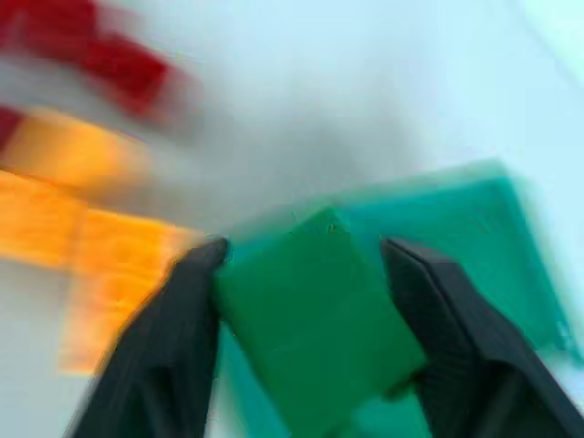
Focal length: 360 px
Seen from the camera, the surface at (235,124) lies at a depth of 8.1 inches.
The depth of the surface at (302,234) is 3.2 inches.
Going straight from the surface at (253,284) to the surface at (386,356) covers 1.2 inches.
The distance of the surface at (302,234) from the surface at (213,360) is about 1.4 inches.
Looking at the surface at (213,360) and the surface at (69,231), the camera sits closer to the surface at (213,360).
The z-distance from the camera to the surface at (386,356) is 2.9 inches.
